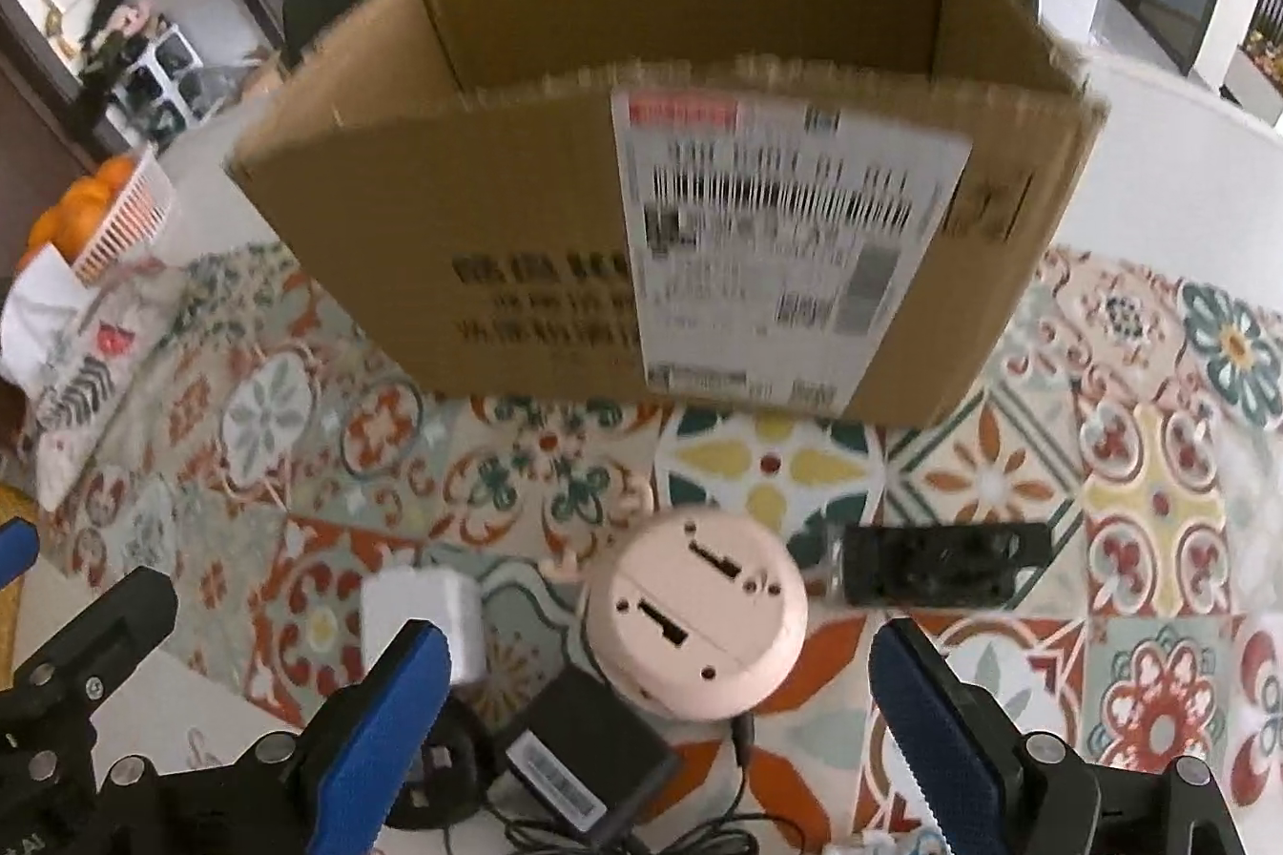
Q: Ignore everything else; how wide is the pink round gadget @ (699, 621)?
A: 7.1 centimetres
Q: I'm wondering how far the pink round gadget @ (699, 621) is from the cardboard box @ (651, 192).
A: 12.2 centimetres
